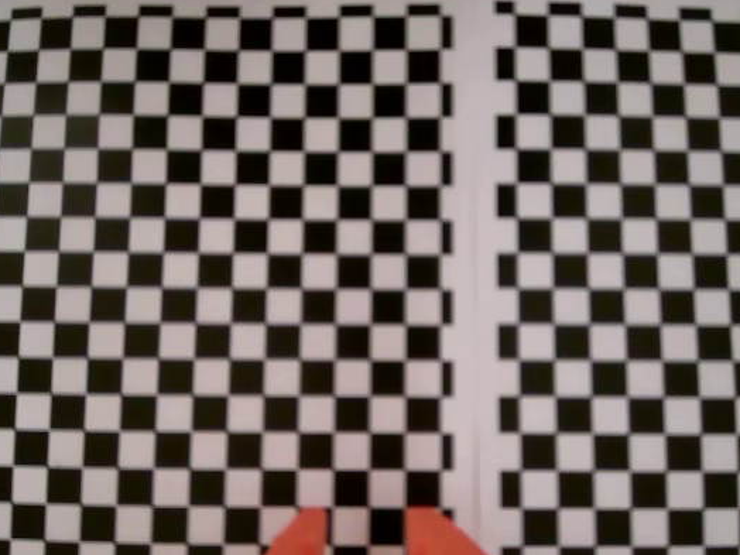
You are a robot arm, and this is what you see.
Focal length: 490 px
(1) Please tell me the depth of the spot at (547, 357) as seen from the camera. Answer in m. Round it.
Solution: 0.10 meters
(2) Tell me the distance from the viewpoint to the spot at (204, 141). Answer in m. Round it.
Solution: 0.10 meters
(3) Estimate the distance between the camera and the spot at (0, 3). Answer in m. Round it.
Solution: 0.11 meters
(4) Checking: how far is the spot at (315, 458) from my camera right now, in m? Round it.
Solution: 0.10 meters
(5) From where this photo was taken, how far away is the spot at (157, 336), in m? Round it.
Solution: 0.10 meters
(6) i need the depth for the spot at (188, 285)
Answer in m. Round it.
Solution: 0.10 meters
(7) How far off is the spot at (712, 356) from whoever took this picture, in m? Round it.
Solution: 0.10 meters
